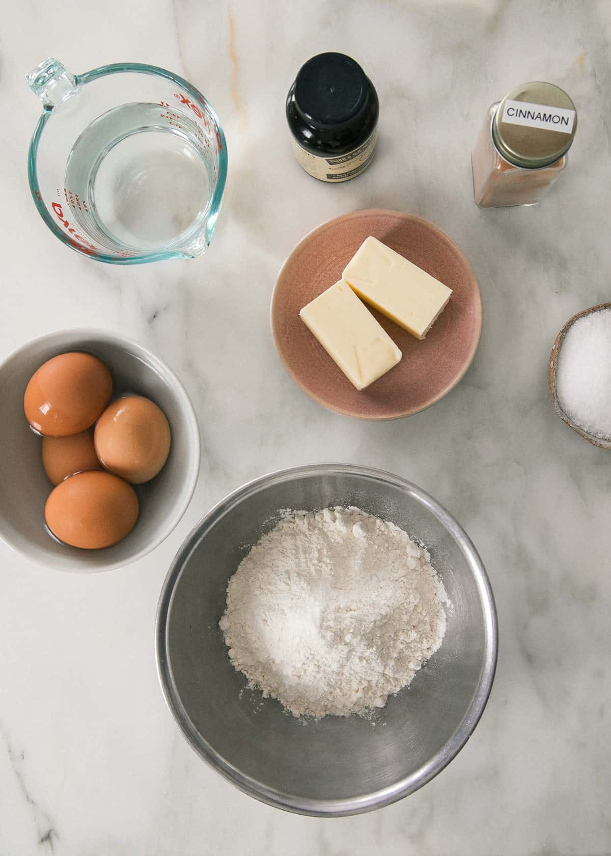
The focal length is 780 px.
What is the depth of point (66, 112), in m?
0.473
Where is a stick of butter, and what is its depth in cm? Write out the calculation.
Location: (351, 335)
Edges: (318, 295), (382, 374)
Size in the image = sqrt((382 - 318)**2 + (374 - 295)**2) = 102 px
Real size ~ 6.0 cm
Distance = focal length * real size / size in the image = 780 * 6.0 / 102 = 45.9 cm
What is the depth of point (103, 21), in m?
0.507
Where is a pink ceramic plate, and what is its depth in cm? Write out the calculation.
Location: (418, 357)
Edges: (297, 245), (454, 384)
Size in the image = sqrt((454 - 297)**2 + (384 - 245)**2) = 210 px
Real size ~ 12.8 cm
Distance = focal length * real size / size in the image = 780 * 12.8 / 210 = 47.5 cm
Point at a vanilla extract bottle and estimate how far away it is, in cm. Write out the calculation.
Location: (333, 118)
Edges: (329, 53), (336, 181)
Size in the image = sqrt((336 - 329)**2 + (181 - 53)**2) = 128 px
Real size ~ 7.1 cm
Distance = focal length * real size / size in the image = 780 * 7.1 / 128 = 43.3 cm
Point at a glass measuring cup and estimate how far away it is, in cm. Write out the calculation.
Location: (127, 162)
Edges: (41, 62), (203, 251)
Size in the image = sqrt((203 - 41)**2 + (251 - 62)**2) = 249 px
Real size ~ 15.5 cm
Distance = focal length * real size / size in the image = 780 * 15.5 / 249 = 48.6 cm
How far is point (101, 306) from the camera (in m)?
0.509
